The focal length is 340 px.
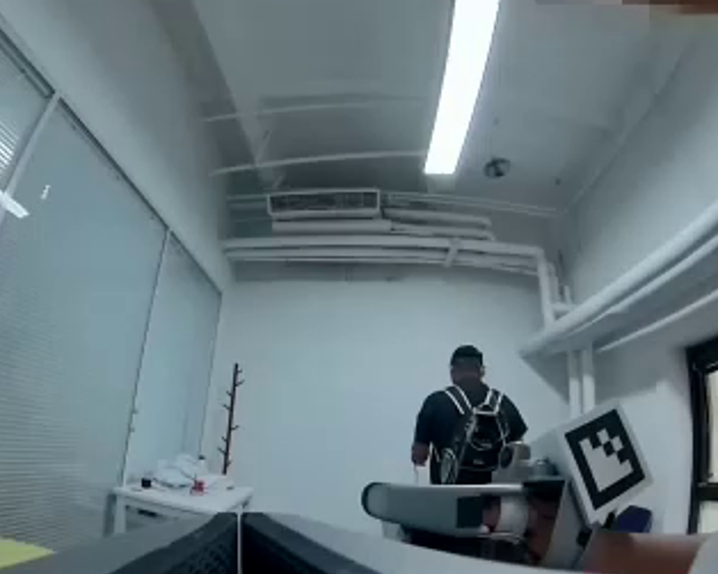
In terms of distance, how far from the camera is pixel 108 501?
117.5 cm

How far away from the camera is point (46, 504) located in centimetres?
79.9

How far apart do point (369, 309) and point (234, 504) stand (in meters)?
2.04

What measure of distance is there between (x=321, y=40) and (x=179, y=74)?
0.99m

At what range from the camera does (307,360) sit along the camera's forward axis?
113.14 inches

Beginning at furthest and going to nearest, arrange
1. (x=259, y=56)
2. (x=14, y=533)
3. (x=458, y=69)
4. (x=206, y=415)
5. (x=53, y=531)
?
1. (x=206, y=415)
2. (x=259, y=56)
3. (x=458, y=69)
4. (x=53, y=531)
5. (x=14, y=533)

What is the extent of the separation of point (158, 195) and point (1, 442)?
160.1 cm

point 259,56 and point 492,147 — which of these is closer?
point 259,56

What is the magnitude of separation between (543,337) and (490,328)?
1.717 feet

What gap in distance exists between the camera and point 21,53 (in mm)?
782

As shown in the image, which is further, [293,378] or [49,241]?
[293,378]

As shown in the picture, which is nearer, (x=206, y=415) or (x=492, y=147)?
(x=206, y=415)

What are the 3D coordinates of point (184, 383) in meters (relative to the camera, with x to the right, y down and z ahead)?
(-1.186, 0.658, 2.106)

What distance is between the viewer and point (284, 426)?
260.6 centimetres

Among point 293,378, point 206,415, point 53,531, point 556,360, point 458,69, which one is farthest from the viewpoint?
point 556,360

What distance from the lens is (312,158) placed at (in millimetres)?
2444

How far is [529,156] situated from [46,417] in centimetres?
364.3

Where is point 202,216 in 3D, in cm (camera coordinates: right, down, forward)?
(-114.3, -57.4, 243.6)

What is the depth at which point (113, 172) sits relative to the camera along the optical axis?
4.600ft

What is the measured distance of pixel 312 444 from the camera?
2.58 meters

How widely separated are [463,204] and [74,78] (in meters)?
2.84

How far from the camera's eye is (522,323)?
10.700 feet

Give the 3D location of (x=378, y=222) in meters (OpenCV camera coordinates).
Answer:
(0.161, -0.508, 2.867)
